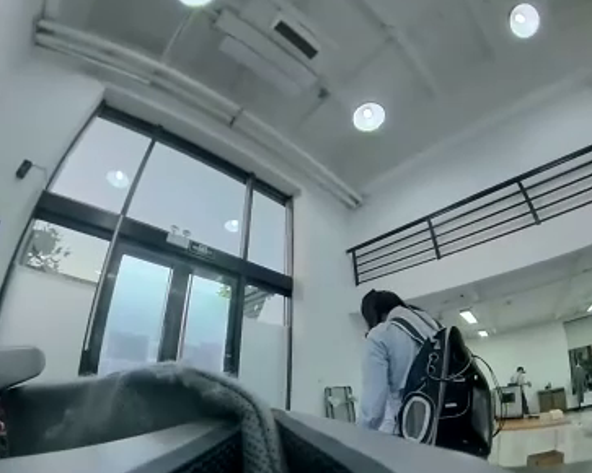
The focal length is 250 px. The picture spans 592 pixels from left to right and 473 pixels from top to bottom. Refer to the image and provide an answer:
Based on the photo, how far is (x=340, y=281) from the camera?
444.2cm

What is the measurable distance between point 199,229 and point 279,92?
3.061m

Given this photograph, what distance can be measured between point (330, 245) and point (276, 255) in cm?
114.3

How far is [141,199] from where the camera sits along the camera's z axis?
2724mm

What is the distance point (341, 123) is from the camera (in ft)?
16.567

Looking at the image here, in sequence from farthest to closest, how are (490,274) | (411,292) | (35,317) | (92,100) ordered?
(411,292)
(490,274)
(92,100)
(35,317)

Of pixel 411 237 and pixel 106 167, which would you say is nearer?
pixel 106 167

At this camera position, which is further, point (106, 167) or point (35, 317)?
point (106, 167)

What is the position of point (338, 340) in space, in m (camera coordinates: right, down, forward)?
(0.733, 1.676, 3.832)

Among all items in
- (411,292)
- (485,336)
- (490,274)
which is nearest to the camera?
(490,274)

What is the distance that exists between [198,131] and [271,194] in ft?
5.479

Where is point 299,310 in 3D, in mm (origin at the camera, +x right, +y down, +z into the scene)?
(64, 1099, 3578)

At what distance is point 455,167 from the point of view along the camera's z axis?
4.227 meters

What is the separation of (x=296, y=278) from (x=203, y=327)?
5.733ft

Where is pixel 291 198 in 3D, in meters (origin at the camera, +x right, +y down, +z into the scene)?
(-0.087, -0.742, 4.851)

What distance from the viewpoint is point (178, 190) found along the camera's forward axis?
3.185 meters

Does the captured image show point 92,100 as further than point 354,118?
No

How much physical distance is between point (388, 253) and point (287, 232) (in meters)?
1.867

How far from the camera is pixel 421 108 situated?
465.0cm

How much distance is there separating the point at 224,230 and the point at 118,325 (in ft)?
6.284

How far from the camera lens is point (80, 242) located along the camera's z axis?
2.012 m

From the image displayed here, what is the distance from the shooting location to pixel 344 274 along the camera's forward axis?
15.195ft

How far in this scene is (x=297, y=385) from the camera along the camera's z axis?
3.033 meters
